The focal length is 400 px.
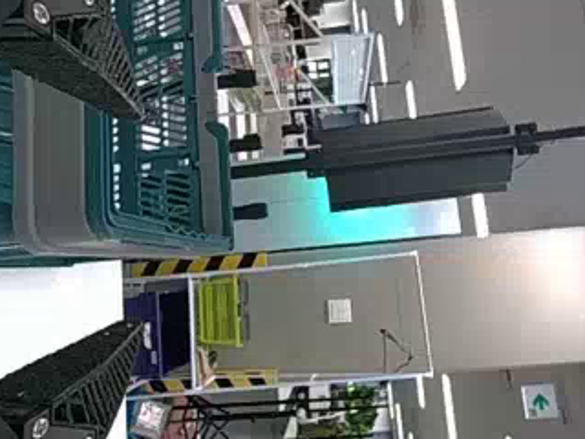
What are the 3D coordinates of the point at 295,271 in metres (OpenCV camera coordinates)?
(0.015, 0.288, 2.201)

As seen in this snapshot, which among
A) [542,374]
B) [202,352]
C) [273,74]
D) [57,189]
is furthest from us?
[542,374]

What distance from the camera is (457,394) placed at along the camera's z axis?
12.963ft

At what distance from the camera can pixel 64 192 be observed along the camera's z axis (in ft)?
0.814

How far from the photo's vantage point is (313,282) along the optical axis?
2.178 meters

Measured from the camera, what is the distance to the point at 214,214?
534 mm

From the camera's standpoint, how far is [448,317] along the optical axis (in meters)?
2.051

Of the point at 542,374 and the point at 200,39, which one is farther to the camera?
the point at 542,374

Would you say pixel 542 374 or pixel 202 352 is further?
pixel 542 374

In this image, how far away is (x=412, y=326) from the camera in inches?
81.47

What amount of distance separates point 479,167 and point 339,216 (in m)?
0.894

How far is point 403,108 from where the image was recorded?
21.588 ft

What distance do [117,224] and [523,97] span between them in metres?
3.385

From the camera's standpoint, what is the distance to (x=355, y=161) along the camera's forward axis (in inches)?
57.68

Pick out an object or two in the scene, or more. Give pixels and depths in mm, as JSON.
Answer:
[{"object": "teal crate", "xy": [63, 165], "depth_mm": 249}]

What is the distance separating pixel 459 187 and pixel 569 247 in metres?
0.980

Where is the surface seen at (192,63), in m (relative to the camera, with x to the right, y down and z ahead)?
(-0.141, -0.221, 0.560)

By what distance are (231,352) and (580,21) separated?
2.758 meters
